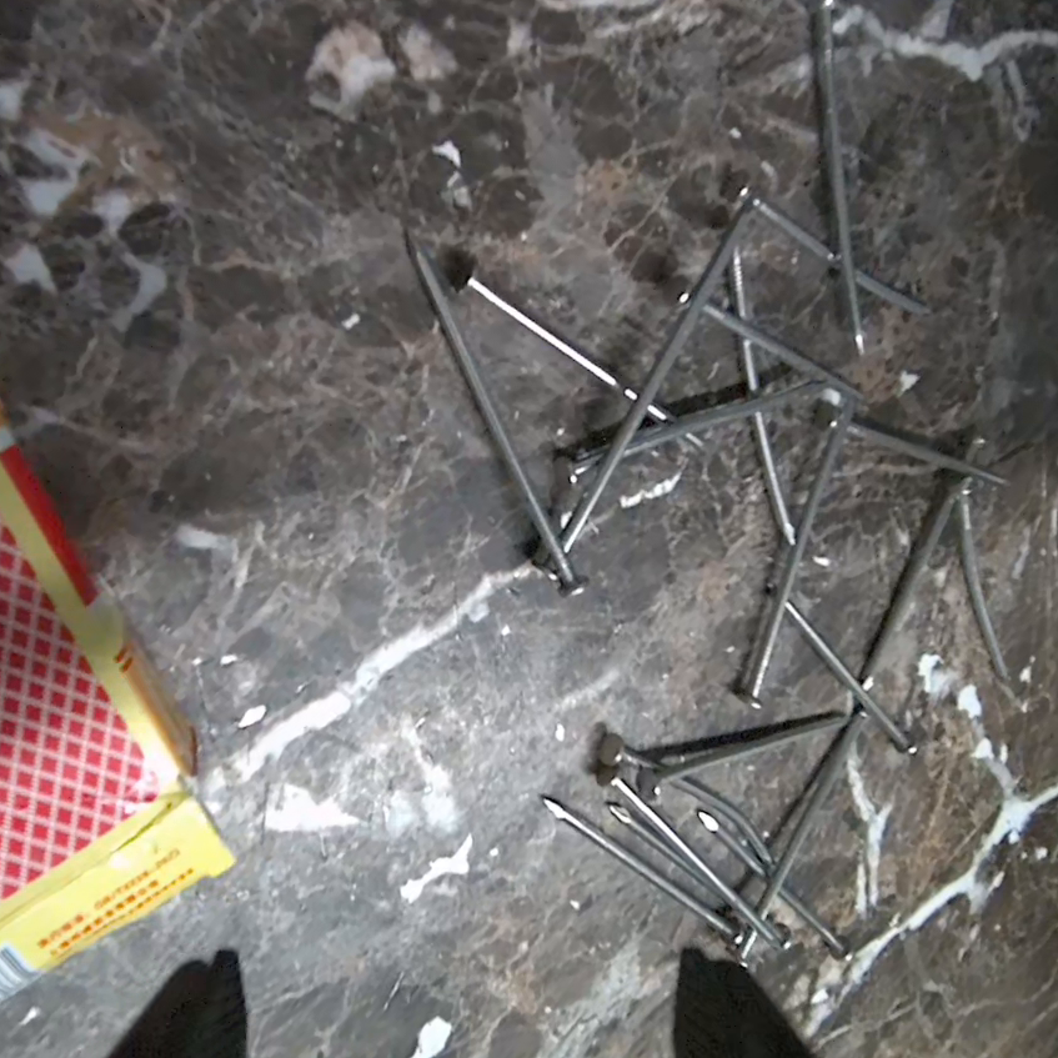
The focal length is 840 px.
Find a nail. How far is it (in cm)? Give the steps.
Pixel: (431, 280)
Opposite edges: (405, 227), (574, 592)
Span in pixels = √((574 − 405)² + (592 − 227)²) = 402 px
Real span ≈ 7.5 cm
Distance = focal length × real span ÷ span in pixels = 840 × 7.5 ÷ 402 = 15.7 cm
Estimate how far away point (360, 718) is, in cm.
16.8
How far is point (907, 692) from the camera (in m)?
0.24
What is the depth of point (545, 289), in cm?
17.2
